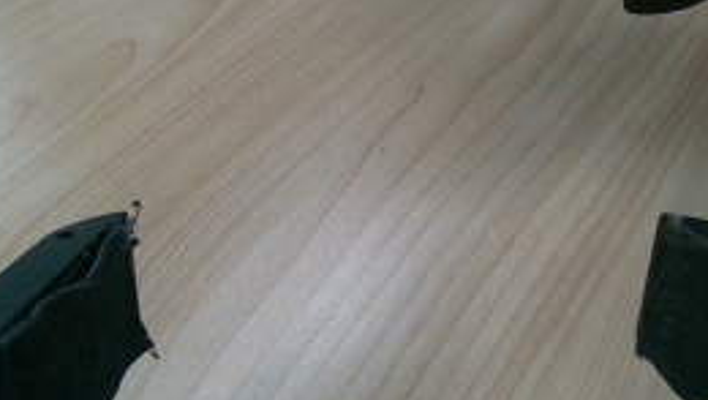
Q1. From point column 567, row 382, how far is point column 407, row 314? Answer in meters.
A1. They're about 0.042 meters apart.

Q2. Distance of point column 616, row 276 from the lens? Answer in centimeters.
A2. 16.8 centimeters.

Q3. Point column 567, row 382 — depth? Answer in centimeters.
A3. 14.5 centimeters from the camera.

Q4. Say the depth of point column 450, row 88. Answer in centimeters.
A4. 21.4 centimeters from the camera.

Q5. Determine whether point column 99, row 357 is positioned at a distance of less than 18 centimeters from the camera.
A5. yes

